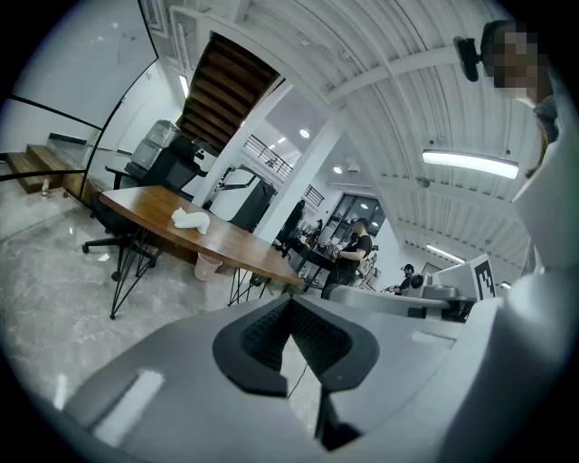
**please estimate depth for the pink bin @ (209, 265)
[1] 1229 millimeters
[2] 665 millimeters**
1

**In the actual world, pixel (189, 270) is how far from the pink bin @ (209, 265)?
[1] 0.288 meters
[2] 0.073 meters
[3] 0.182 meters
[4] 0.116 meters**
1

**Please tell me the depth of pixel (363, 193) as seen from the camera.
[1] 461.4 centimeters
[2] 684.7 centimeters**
2

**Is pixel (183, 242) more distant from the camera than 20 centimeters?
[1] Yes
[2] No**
1

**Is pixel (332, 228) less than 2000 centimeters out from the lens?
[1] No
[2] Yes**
2

